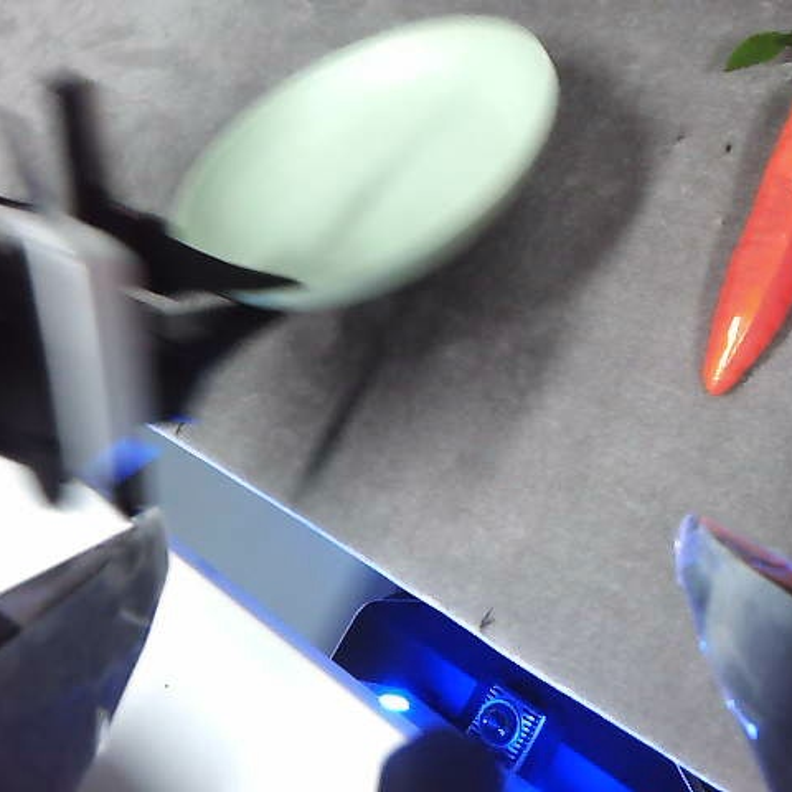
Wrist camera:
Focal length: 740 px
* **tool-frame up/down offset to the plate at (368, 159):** Up 1.8 inches
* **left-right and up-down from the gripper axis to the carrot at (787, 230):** Right 5.7 inches; up 1.0 inches
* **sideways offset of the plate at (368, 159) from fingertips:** Left 1.3 inches
